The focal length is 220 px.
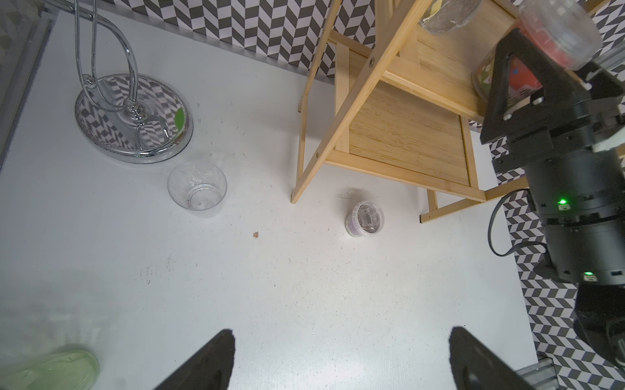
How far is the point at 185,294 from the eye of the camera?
34.3cm

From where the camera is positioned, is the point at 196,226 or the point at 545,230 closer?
the point at 545,230

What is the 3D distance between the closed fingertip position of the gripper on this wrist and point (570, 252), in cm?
22.7

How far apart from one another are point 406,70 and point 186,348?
0.444 meters

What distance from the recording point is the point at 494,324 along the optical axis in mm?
592

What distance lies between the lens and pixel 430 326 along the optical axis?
50.9cm

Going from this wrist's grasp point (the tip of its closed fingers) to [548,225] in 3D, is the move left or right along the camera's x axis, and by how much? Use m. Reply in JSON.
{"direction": "right", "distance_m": 0.200}

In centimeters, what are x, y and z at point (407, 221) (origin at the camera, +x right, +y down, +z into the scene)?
(19.8, 2.9, 56.2)

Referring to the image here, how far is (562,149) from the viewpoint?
6.61 inches

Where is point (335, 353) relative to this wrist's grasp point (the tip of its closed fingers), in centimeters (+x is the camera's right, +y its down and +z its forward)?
(0.9, 20.3, 31.6)

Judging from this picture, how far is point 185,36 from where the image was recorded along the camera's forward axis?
1.485 feet

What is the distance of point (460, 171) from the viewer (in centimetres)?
41.3

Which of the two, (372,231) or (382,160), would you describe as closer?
(382,160)

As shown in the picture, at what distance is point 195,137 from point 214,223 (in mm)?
158

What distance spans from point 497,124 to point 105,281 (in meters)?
0.514

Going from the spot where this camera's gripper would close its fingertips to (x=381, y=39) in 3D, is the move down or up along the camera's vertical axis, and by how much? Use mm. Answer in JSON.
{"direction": "up", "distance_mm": 177}

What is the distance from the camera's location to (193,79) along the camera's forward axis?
1.424ft

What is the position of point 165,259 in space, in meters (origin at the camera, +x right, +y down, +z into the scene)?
(-0.261, 0.075, 0.345)

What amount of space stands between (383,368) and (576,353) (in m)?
0.561

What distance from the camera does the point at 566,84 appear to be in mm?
158

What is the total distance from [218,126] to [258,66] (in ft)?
0.595

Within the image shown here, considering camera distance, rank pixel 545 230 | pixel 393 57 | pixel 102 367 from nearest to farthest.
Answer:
1. pixel 393 57
2. pixel 545 230
3. pixel 102 367

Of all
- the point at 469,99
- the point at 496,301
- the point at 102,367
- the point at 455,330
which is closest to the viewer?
the point at 455,330

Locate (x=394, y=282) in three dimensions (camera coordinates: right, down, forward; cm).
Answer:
(14.5, 15.8, 50.1)

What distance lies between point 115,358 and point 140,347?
1.04 inches

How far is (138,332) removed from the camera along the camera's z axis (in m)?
0.311

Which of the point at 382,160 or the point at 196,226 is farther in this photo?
the point at 196,226
